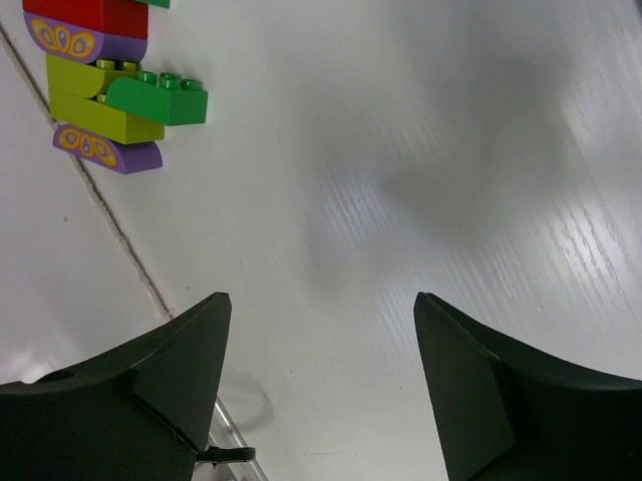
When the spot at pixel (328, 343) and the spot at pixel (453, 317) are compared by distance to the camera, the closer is the spot at pixel (453, 317).
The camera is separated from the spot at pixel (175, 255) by 28.8 cm.
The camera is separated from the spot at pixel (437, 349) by 12.0 cm.
